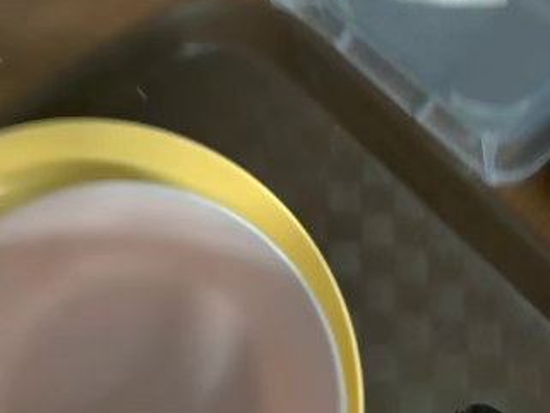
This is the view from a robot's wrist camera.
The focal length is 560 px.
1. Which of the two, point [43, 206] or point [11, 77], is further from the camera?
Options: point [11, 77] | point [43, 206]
point [11, 77]
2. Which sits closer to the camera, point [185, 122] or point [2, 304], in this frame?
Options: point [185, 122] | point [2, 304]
point [2, 304]
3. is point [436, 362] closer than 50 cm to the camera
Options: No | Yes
Yes
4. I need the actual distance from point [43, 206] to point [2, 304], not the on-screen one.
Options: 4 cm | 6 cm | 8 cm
4 cm
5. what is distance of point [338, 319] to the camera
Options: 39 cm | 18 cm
18 cm
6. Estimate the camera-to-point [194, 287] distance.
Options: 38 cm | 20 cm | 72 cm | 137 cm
20 cm
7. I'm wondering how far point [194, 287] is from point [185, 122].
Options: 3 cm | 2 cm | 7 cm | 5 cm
7 cm
